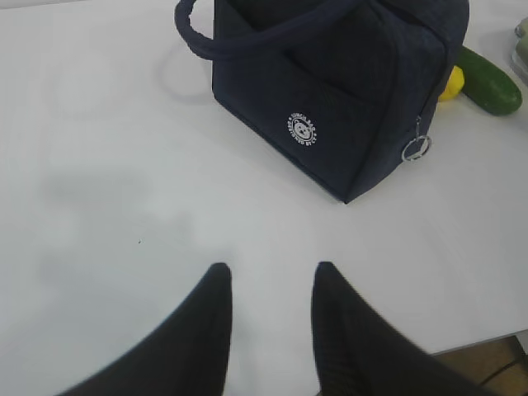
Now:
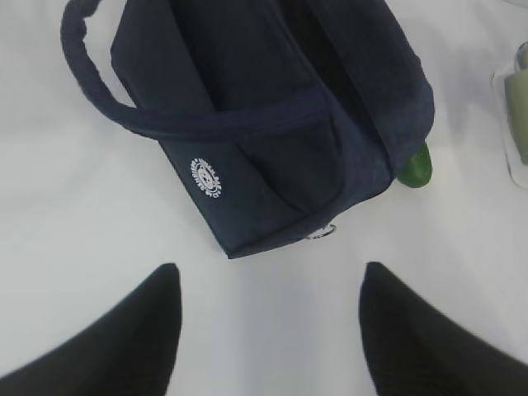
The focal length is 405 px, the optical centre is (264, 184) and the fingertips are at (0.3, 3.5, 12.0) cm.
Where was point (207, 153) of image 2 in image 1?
[294, 102]
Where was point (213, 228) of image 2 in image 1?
[319, 179]
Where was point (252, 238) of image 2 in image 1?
[355, 169]
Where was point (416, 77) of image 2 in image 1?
out of view
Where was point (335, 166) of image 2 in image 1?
[385, 33]
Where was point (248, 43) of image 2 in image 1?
out of view
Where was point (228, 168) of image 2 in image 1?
[313, 102]
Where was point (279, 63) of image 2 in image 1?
out of view
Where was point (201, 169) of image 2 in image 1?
[296, 123]
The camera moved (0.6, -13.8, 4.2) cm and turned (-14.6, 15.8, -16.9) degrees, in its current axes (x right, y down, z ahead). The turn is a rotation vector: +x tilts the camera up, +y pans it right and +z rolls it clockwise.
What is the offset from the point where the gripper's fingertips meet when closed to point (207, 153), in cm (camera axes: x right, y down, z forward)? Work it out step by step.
In image 1: (294, 102)
Lens distortion: small
Without the rotation = (294, 102) rotated by (14.6, -15.8, 16.9) degrees = (221, -18)
Disparity in y = -18 − 153 = -171 px
Pixels from centre = -18 − 184 = -202 px
Depth = (focal length × move down − pixels from centre × move ahead) / disparity = (405 × (-13.8) − (-202) × 4.2) / (-171) = (-5589 − (-848.4)) / (-171) = -4740.6 / (-171) = 27.7 cm
Right of the camera = (x − centre x) × depth / focal length = (207 − 264) × 27.7 / 405 = -3.9 cm
Down from the camera = (y − centre y) × depth / focal length = (153 − 184) × 27.7 / 405 = -2.1 cm
From the fingertips = (right, down, depth) − fingertips = (-3.9, -2.1, 27.7) − (0.3, 3.5, 12.0) = (-4.2, -5.6, 15.7) cm
Between the fingers? no
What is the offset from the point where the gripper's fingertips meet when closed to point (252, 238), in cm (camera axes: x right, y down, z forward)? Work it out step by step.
In image 1: (355, 169)
Lens distortion: small
Without the rotation = (355, 169) rotated by (14.6, -15.8, 16.9) degrees = (260, 76)
Disparity in y = 76 − 238 = -162 px
Pixels from centre = 76 − 184 = -108 px
Depth = (focal length × move down − pixels from centre × move ahead) / disparity = (405 × (-13.8) − (-108) × 4.2) / (-162) = (-5589 − (-453.6)) / (-162) = -5135.4 / (-162) = 31.7 cm
Right of the camera = (x − centre x) × depth / focal length = (252 − 264) × 31.7 / 405 = -0.9 cm
Down from the camera = (y − centre y) × depth / focal length = (238 − 184) × 31.7 / 405 = 4.2 cm
From the fingertips = (right, down, depth) − fingertips = (-0.9, 4.2, 31.7) − (0.3, 3.5, 12.0) = (-1.2, 0.7, 19.7) cm
Between the fingers? no
